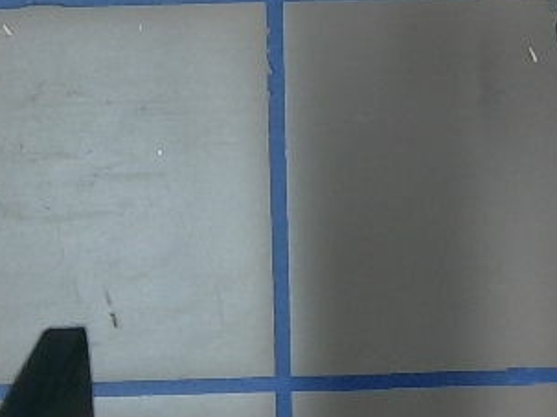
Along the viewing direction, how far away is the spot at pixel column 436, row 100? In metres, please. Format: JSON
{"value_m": 0.496}
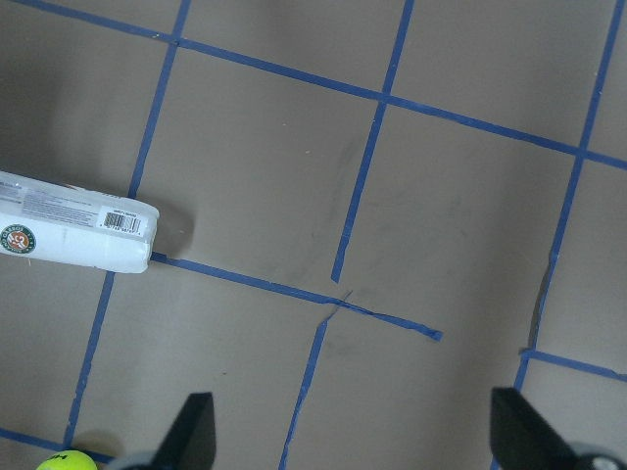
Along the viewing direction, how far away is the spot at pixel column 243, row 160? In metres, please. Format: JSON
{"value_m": 0.508}
